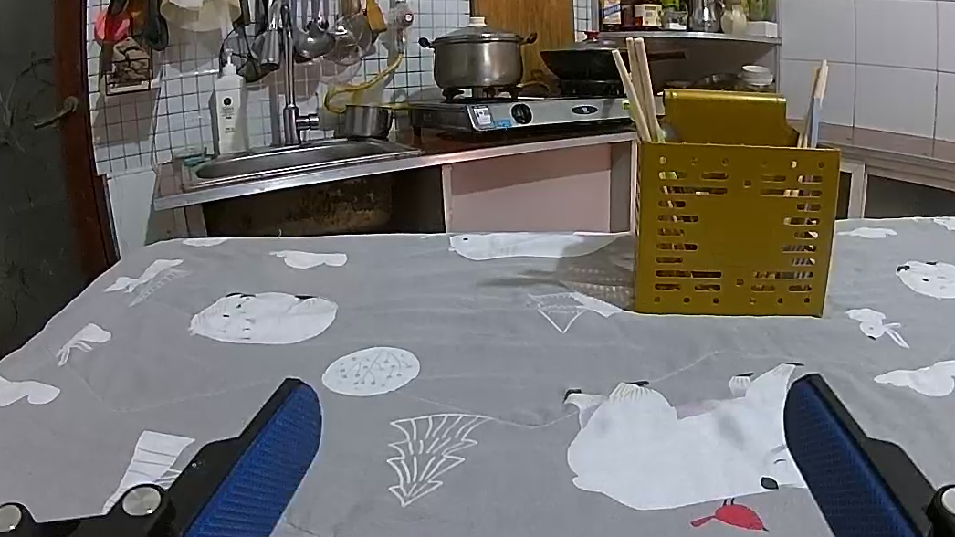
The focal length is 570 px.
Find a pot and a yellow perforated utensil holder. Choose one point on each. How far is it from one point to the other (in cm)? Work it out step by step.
Pot: at (481, 65), depth: about 142.7 cm
Yellow perforated utensil holder: at (734, 229), depth: about 39.7 cm
Offset in the image plane: about 52.3 cm
Depth offset = 142.7 - 39.7 = 103.0 cm
Distance = sqrt(offset in the image plane^2 + depth offset^2) = sqrt(52.3^2 + 103.0^2) = 115.5 cm
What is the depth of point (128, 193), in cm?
123.9
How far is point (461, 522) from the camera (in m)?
0.21
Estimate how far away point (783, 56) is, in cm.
203.2
